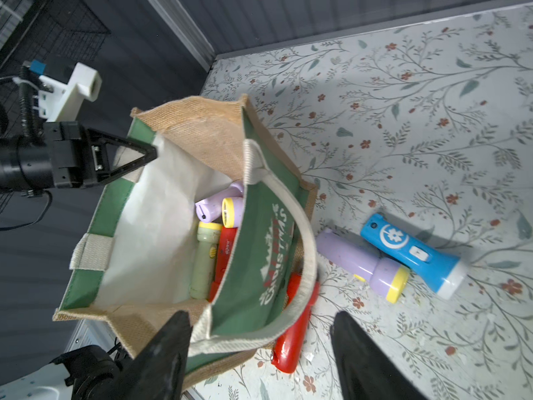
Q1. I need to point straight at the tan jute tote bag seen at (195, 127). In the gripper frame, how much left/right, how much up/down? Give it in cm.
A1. left by 8.7cm, up by 3.4cm

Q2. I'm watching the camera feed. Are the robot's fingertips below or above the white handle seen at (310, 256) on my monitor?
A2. below

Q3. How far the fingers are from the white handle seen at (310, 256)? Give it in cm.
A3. 16.3cm

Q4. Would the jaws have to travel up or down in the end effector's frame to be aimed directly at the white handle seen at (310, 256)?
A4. down

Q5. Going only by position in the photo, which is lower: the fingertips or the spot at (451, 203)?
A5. the fingertips

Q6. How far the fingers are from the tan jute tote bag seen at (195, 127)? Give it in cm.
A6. 24.3cm

